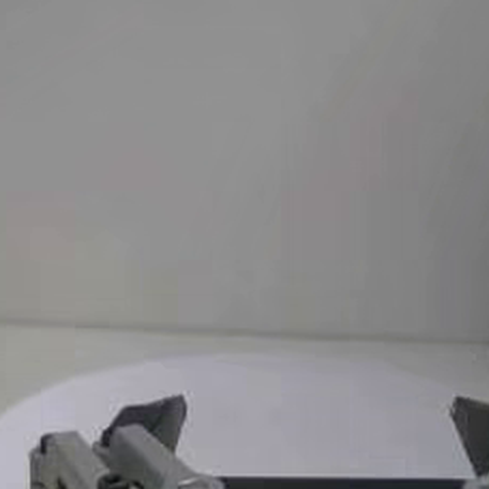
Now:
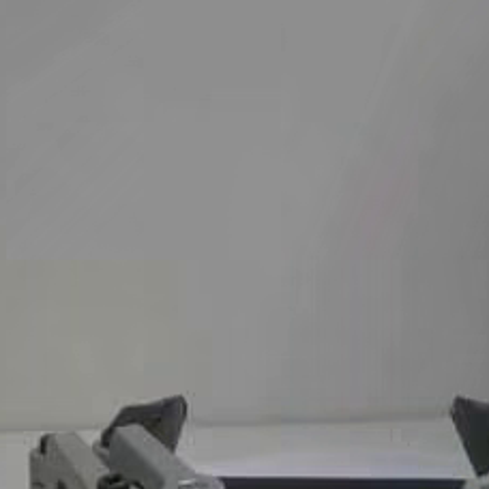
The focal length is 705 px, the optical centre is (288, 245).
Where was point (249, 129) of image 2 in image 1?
[221, 49]
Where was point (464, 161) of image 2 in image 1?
[426, 99]
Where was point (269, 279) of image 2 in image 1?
[229, 197]
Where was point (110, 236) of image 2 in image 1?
[78, 144]
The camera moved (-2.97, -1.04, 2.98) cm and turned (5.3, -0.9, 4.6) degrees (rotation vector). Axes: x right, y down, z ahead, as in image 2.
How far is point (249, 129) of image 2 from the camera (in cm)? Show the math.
In image 1: (221, 49)
Lens distortion: small
Corrected for the turn = (221, 49) rotated by (-5.3, 0.9, -4.6) degrees = (221, 123)
Parallax in x = 221 - 249 = -28 px
Pixels from centre = 221 - 288 = -67 px
Depth = (focal length * move right - pixels from centre * move ahead) / parallax = (705 * (-2.97) - (-67) * 2.98) / (-28) = (-2093.85 - (-199.66)) / (-28) = -1894.19 / (-28) = 67.6 cm
